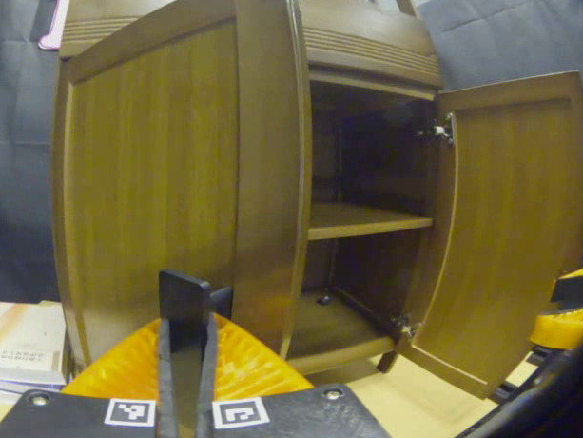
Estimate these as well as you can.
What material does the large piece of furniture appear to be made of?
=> Wood, or a wood-like material.
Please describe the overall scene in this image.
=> A brown cabinet stands against a dark backdrop, with its right door open to reveal a shelf and an empty interior, while its left door is closed. A gripper with orange and black parts and two black-and-white square markers extends into the foreground. Part of another orange and black device is visible at the right edge, and a pale stack resembling books or boxes is at the lower left.
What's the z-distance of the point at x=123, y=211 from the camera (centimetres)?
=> 14.1 centimetres
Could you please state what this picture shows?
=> The picture shows a gripper in front of a brown cabinet whose right door is open and whose visible shelves are empty.
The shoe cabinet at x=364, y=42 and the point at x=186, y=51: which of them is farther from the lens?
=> the shoe cabinet at x=364, y=42
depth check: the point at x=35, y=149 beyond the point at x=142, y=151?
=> yep
